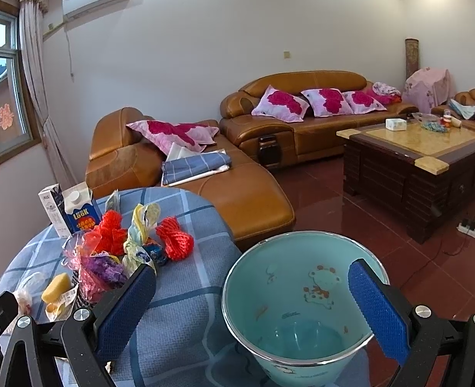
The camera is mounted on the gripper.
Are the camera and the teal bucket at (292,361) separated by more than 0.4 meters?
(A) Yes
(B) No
(B)
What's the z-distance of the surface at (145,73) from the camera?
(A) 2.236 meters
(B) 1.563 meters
(A)
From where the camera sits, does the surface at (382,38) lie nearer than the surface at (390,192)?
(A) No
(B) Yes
(A)
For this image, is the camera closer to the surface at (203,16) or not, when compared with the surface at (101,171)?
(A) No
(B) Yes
(A)
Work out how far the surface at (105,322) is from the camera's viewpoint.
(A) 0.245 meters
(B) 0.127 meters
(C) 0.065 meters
(C)
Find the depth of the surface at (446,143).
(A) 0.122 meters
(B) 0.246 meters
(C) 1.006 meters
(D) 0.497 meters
(C)
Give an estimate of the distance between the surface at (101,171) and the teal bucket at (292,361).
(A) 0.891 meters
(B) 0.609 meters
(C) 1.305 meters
(C)
